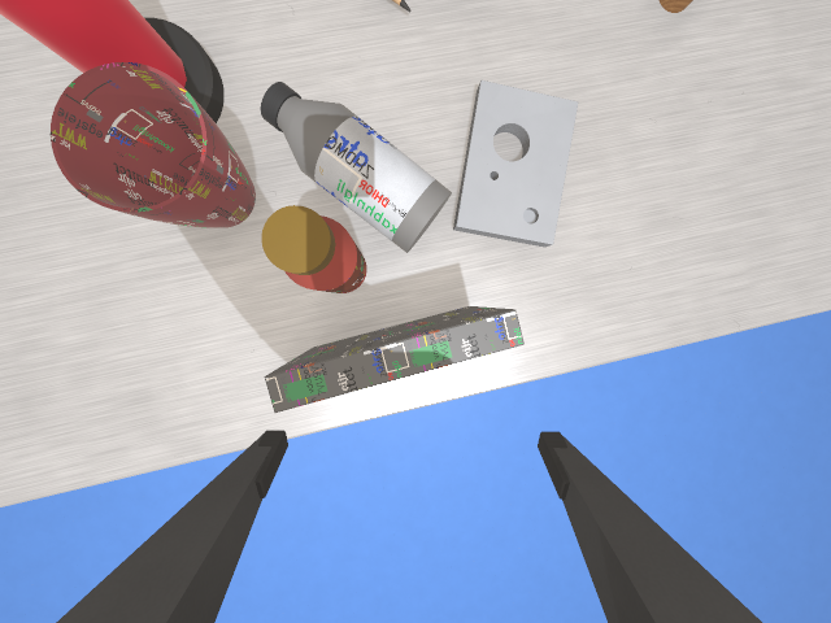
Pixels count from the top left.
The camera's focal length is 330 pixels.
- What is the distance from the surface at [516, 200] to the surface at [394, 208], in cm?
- Around 11.1 cm
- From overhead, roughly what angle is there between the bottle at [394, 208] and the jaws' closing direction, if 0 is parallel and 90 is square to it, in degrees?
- Around 37°
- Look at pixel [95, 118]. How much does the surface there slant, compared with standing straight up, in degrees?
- Around 4°
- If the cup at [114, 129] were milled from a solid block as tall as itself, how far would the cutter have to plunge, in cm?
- Around 9.3 cm
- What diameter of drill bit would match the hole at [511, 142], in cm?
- Around 3.2 cm
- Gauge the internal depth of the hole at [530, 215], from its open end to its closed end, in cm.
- Around 0.6 cm
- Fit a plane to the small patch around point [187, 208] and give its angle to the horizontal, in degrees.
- Around 87°
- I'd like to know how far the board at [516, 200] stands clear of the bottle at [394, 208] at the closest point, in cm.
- Around 1.2 cm
